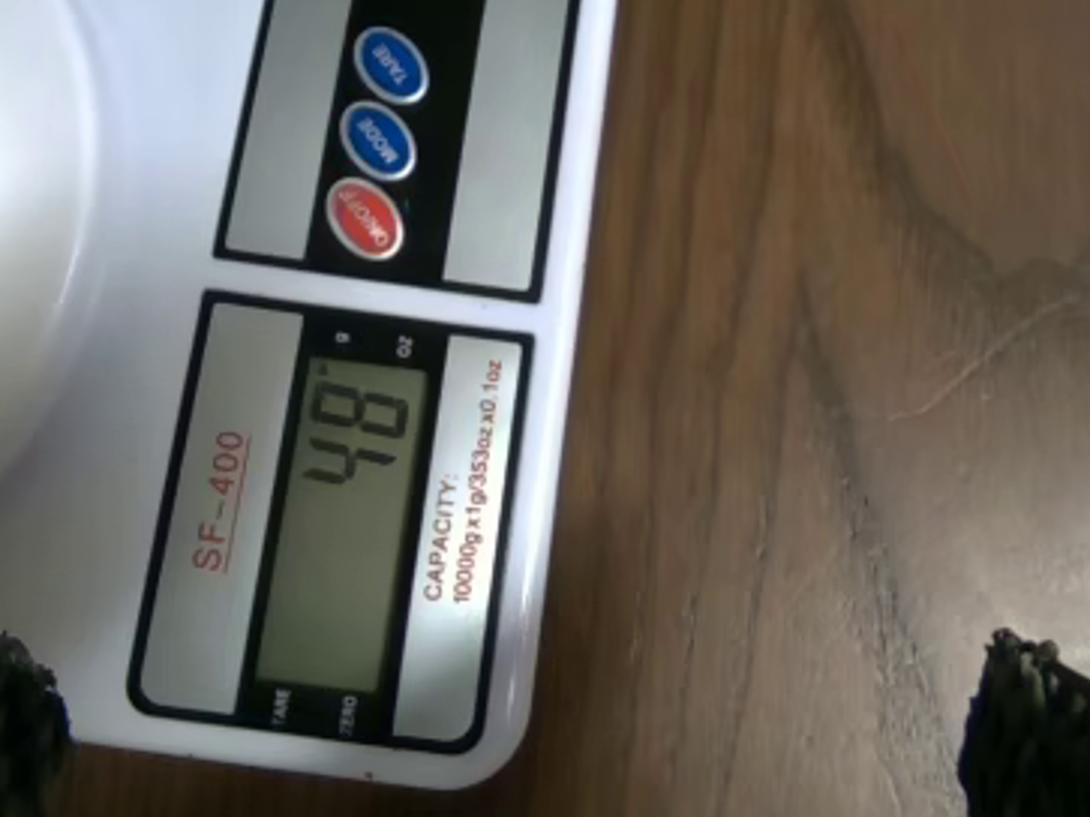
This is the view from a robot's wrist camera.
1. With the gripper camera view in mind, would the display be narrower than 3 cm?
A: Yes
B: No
A
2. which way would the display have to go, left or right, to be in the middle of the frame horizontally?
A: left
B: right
B
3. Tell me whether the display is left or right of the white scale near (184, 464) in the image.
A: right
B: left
A
